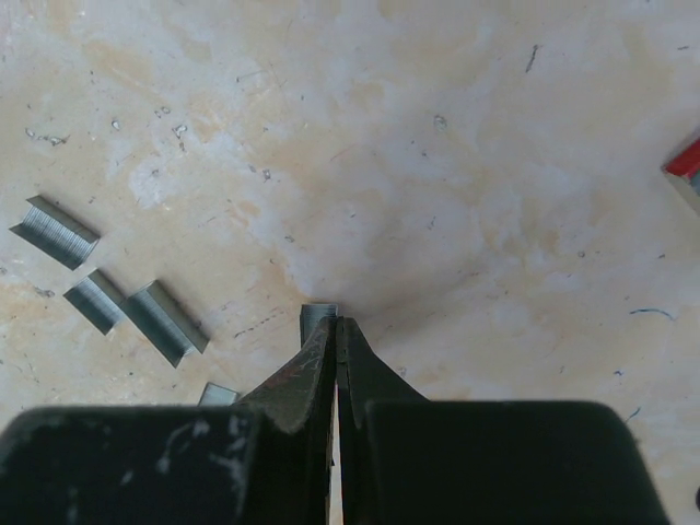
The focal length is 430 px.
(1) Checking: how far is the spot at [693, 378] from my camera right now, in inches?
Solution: 6.7 inches
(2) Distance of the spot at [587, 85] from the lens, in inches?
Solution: 4.9 inches
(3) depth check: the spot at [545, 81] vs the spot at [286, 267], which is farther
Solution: The spot at [286, 267]
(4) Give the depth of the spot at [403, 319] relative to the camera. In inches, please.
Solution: 6.1 inches
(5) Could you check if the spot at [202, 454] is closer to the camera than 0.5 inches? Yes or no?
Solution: No
